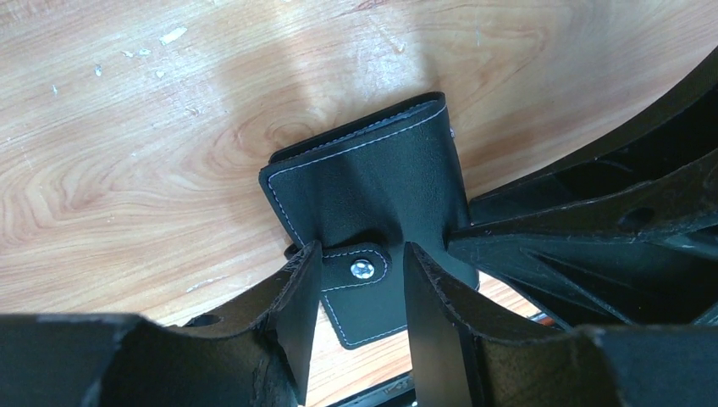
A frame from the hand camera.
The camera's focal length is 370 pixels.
(1) The spot at [641, 192] — depth? I need it in m.
Solution: 0.098 meters
(2) At what distance from the camera does the spot at [582, 37] appear? I need it in m.
Solution: 0.153 meters
(3) Estimate the real-world distance between the spot at [254, 44] and the spot at [582, 37]. I need it in m.
Solution: 0.134 meters
